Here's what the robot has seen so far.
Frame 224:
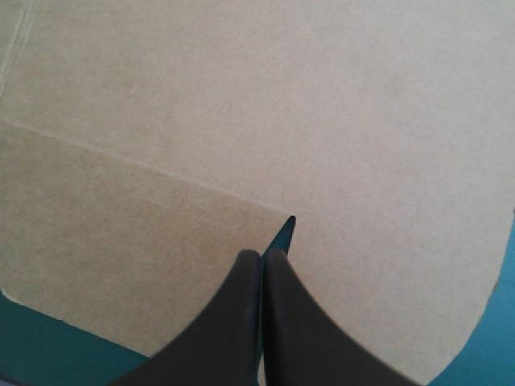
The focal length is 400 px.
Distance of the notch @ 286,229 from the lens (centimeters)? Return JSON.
{"estimate_cm": 20}
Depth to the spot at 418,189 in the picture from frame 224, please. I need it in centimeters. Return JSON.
{"estimate_cm": 20}
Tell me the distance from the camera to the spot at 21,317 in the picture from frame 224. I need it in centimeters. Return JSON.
{"estimate_cm": 22}
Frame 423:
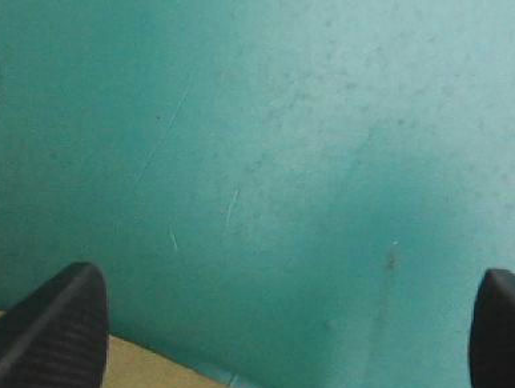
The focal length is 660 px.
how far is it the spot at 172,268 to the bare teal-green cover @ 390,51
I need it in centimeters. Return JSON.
{"estimate_cm": 13}
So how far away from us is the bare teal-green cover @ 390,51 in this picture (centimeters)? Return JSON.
{"estimate_cm": 27}
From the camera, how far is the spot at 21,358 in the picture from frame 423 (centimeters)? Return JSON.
{"estimate_cm": 9}
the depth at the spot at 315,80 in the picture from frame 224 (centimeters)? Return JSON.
{"estimate_cm": 21}
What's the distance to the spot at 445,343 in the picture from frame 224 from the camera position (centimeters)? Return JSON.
{"estimate_cm": 19}
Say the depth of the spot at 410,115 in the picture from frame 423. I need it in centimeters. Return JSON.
{"estimate_cm": 27}
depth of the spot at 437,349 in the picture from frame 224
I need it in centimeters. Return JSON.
{"estimate_cm": 19}
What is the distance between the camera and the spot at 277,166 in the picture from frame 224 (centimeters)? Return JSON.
{"estimate_cm": 21}
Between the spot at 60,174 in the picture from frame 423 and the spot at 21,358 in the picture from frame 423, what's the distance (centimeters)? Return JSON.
{"estimate_cm": 22}
